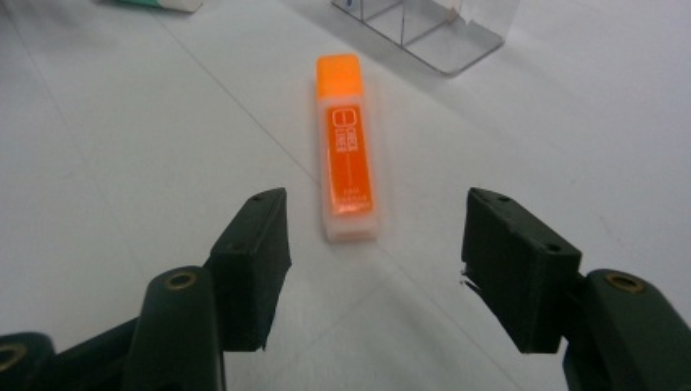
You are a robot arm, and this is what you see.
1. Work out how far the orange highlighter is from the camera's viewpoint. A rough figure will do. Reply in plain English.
Depth: 159 mm.
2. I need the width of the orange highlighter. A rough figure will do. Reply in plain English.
Looks like 24 mm.
